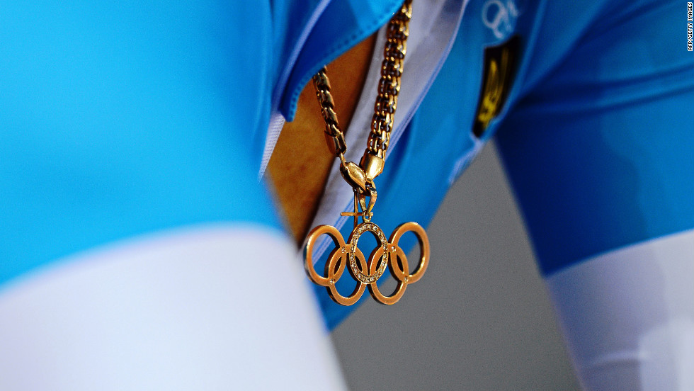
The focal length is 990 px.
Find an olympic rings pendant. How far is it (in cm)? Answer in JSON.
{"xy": [366, 267], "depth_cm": 43.8}
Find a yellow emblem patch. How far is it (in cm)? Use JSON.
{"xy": [496, 82], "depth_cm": 52.7}
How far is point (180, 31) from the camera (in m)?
0.301
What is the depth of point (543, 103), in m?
0.568
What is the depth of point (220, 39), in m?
0.312
